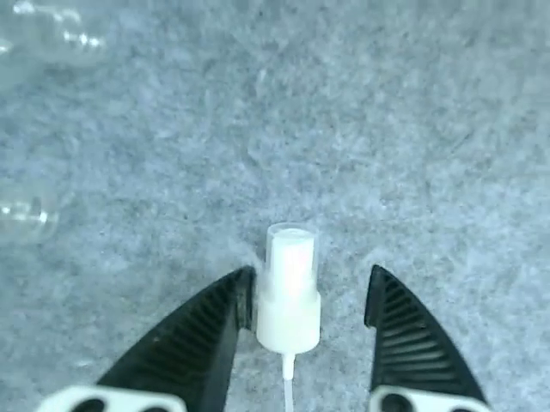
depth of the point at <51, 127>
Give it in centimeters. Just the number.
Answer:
13
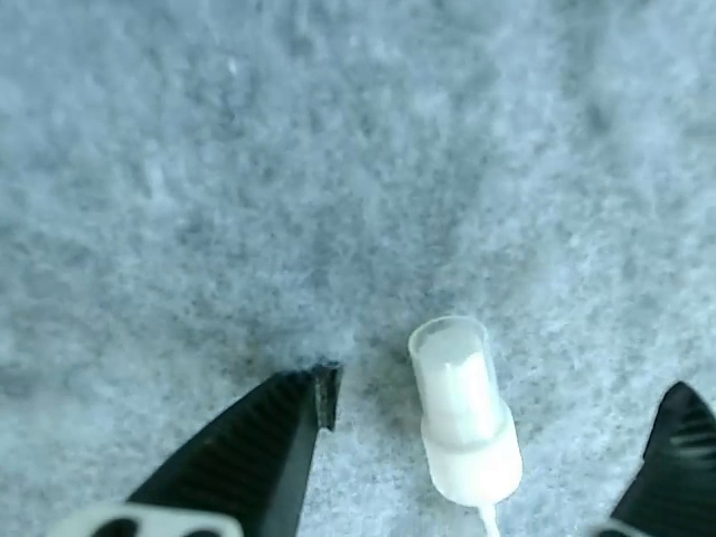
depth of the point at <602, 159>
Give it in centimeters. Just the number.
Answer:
11
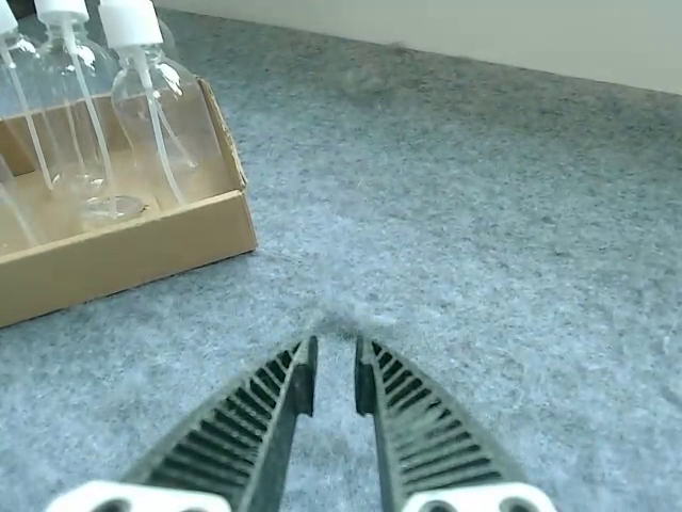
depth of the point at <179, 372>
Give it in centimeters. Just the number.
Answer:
22
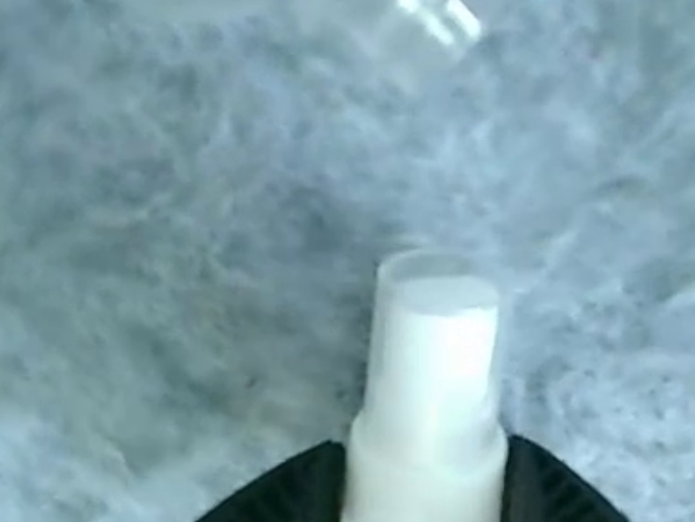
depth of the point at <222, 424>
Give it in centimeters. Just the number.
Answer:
13
